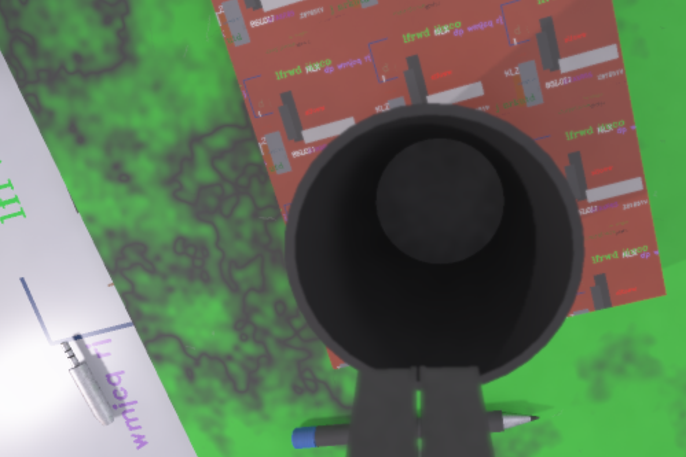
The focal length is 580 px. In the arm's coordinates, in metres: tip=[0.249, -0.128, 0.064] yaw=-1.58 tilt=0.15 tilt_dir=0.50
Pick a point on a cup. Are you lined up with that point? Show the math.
Cup: pixel (435, 243)
Going straight down, the gripper lands at: (440, 214)
Gap right in the picture ≈ -0.003 m
Gap up in the picture ≈ -0.012 m
Picture right, in the arm's axes = (cos(yaw), sin(yaw)) = (cos(-1.58), sin(-1.58)) = (-0.009, -1.000)
Picture up, in the arm's axes = (-sin(yaw), cos(yaw)) = (1.000, -0.009)
Move = gap right × picture right + gap up × picture up = -0.003 × (-0.009, -1.000) + (-0.012) × (1.000, -0.009) = (-0.012, 0.003) m
New position = tip + move = (0.249, -0.128) + (-0.012, 0.003) = (0.237, -0.125) m
Distance to move = √((-0.012)² + 0.003²) = 0.012 m
Lined up (within 0.02 m)? 0.012 < 0.02, so yes
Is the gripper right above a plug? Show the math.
Plug: pixel (88, 387)
Going straight down, the gripper lands at: (440, 214)
Gap right in the picture ≈ -0.179 m
Gap up in the picture ≈ -0.093 m
Picture right, in the arm's axes = (cos(yaw), sin(yaw)) = (cos(-1.58), sin(-1.58)) = (-0.009, -1.000)
Picture up, in the arm's axes = (-sin(yaw), cos(yaw)) = (1.000, -0.009)
Move = gap right × picture right + gap up × picture up = -0.179 × (-0.009, -1.000) + (-0.093) × (1.000, -0.009) = (-0.091, 0.180) m
New position = tip + move = (0.249, -0.128) + (-0.091, 0.180) = (0.158, 0.052) m
Distance to move = √((-0.091)² + 0.180²) = 0.202 m
Lined up (within 0.02 m)? 0.202 ≥ 0.02, so no
